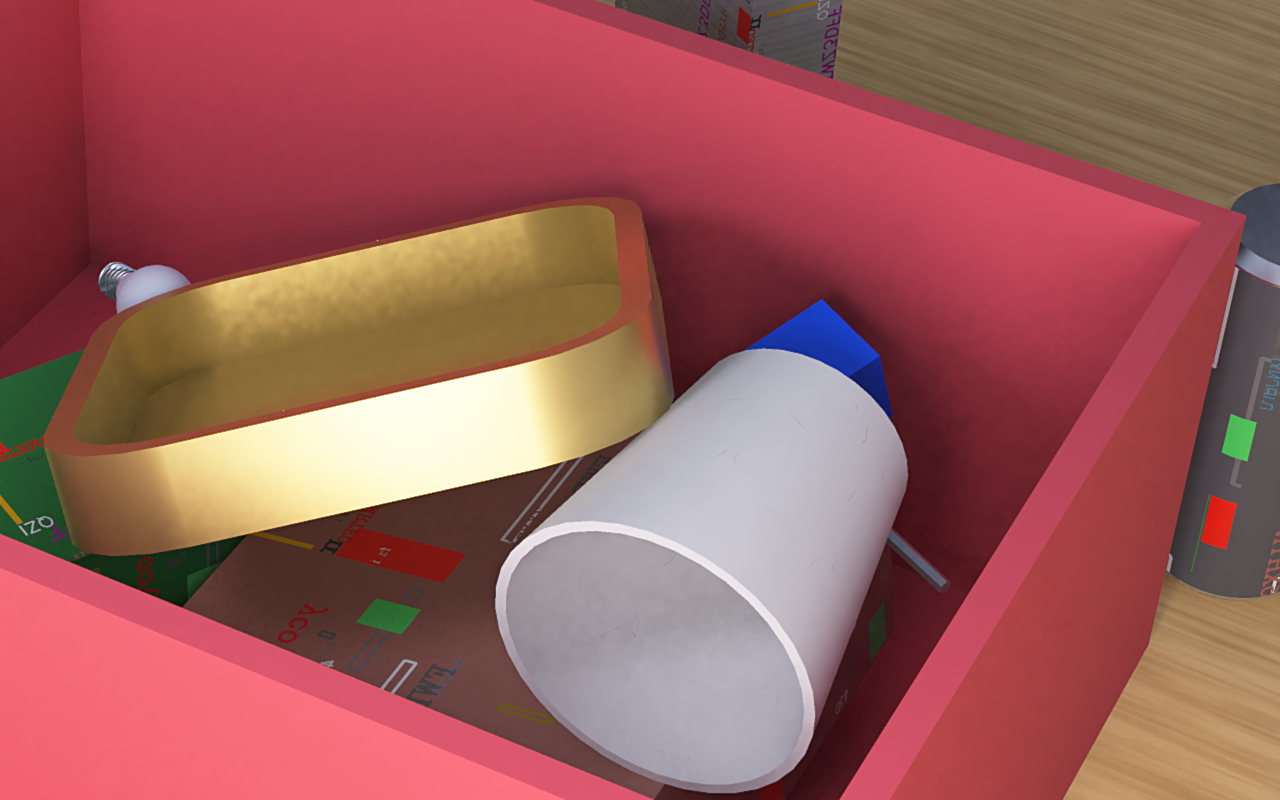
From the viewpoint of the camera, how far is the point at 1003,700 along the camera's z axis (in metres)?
0.876

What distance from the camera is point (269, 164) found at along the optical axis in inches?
44.10

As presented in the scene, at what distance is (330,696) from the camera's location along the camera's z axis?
79.8cm

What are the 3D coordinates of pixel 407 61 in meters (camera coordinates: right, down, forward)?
(-0.073, -0.106, 1.067)

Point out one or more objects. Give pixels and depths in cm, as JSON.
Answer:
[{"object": "tray", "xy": [356, 348], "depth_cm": 101.7}]

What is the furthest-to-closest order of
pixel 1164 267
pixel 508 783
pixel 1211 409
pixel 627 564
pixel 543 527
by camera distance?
pixel 1211 409 → pixel 1164 267 → pixel 627 564 → pixel 543 527 → pixel 508 783

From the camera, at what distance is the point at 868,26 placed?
4.401 ft

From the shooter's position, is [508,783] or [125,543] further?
[125,543]

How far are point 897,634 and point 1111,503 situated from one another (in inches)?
6.26

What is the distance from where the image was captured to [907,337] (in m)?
1.039

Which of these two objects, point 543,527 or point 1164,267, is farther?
point 1164,267

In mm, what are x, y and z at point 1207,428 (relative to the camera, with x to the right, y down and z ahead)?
(177, 9, 1058)

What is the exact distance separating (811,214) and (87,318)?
0.911 feet

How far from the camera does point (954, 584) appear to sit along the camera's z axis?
108.8 centimetres

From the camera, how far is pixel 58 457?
0.884 meters

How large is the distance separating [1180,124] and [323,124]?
37.2 cm

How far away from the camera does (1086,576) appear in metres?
0.929

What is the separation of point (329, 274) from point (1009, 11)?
42.3cm
